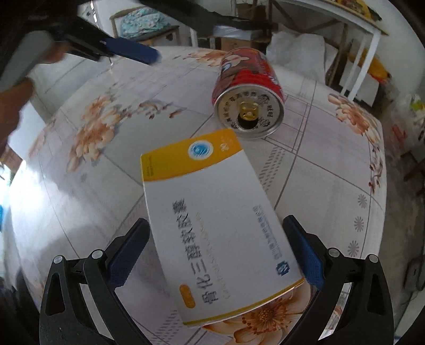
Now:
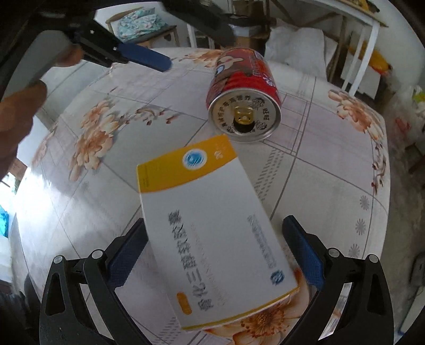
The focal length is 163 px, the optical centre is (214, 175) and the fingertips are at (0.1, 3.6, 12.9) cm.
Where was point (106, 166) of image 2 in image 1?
[107, 158]
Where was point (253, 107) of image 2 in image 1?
[258, 103]
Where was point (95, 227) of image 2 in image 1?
[92, 219]
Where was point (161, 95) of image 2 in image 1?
[164, 90]
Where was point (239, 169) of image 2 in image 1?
[245, 161]
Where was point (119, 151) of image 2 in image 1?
[120, 144]
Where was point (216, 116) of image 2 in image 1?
[221, 111]
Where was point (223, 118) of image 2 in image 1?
[228, 113]
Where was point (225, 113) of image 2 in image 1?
[231, 108]
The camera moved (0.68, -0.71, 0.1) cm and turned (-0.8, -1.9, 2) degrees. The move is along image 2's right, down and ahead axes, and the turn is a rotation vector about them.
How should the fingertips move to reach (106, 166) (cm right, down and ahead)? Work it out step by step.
In image 1: (107, 158)
Lens distortion: too large to triangulate
Depth: about 15.8 cm
Right of the camera: about -12.4 cm
Down from the camera: about -1.1 cm
From the fingertips = (right, down, depth) - fingertips = (-12.4, -1.1, 15.8) - (0.1, 3.6, 12.9) = (-12.5, -4.7, 2.9) cm
Is that point where the fingertips would close? no
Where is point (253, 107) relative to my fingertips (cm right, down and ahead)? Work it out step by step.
In image 1: (258, 103)
Lens distortion: small
Corrected for the turn = (258, 103) rotated by (0.8, 1.9, -2) degrees = (262, 98)
Shift in x = 262 - 253 = 9 px, too small to triangulate
Depth: about 11.4 cm
Right of the camera: about 2.9 cm
Down from the camera: about -5.2 cm
From the fingertips = (right, down, depth) - fingertips = (2.9, -5.2, 11.4) - (0.1, 3.6, 12.9) = (2.8, -8.8, -1.5) cm
Is that point where the fingertips would close? no
